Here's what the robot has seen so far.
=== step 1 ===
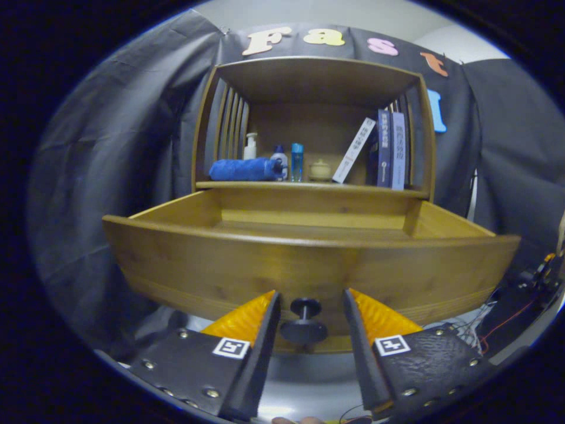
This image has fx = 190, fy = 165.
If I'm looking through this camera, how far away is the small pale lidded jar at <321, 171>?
59.6 cm
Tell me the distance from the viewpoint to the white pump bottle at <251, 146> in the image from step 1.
62.2 cm
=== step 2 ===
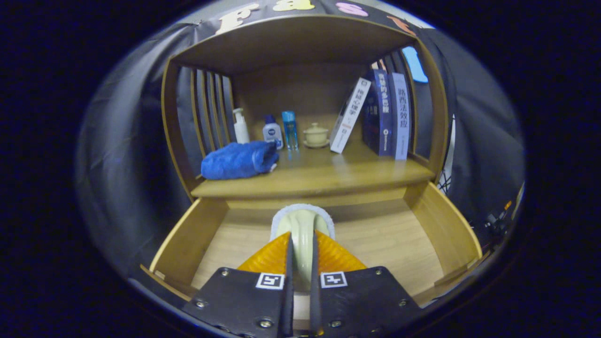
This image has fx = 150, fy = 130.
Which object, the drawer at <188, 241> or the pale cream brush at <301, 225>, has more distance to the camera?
the drawer
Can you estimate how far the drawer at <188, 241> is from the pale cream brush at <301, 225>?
25.4 cm
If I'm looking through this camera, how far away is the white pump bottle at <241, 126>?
44.1 cm
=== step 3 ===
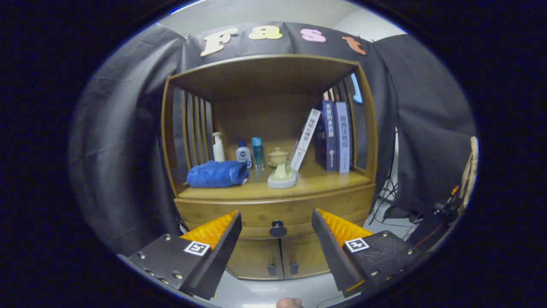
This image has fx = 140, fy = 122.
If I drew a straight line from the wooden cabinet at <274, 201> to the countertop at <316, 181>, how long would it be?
14.4 cm
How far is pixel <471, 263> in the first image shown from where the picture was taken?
10.8 cm
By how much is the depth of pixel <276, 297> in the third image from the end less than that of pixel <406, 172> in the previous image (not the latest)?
13.7 cm
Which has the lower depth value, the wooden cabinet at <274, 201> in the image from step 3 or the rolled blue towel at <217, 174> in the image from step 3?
the wooden cabinet
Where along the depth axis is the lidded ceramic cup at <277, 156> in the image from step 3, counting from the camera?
53.5 cm
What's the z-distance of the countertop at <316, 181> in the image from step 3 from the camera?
37.0 cm
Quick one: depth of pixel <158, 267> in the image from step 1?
16.4 cm
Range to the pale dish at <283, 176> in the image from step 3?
34.5 cm
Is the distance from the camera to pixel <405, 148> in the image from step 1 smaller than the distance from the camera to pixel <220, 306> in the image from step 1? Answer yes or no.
no
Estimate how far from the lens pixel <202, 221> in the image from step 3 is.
29.5 cm
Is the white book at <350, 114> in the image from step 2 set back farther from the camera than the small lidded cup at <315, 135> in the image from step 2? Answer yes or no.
no
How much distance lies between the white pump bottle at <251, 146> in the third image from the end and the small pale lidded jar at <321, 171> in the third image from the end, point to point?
25.8 cm
